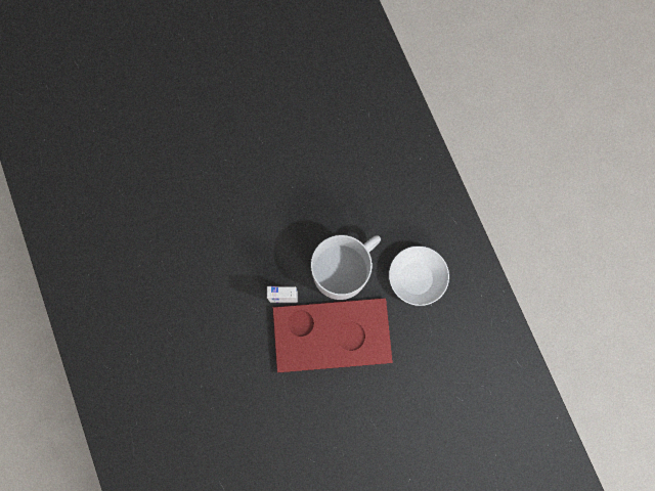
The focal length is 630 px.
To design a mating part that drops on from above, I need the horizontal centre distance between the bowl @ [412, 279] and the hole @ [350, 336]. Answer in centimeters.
13.3

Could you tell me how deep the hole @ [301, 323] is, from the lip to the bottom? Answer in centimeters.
0.8

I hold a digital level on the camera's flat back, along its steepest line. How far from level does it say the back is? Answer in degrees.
11

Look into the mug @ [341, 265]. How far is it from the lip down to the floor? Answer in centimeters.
6.0

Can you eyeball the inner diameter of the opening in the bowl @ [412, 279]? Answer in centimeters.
8.5

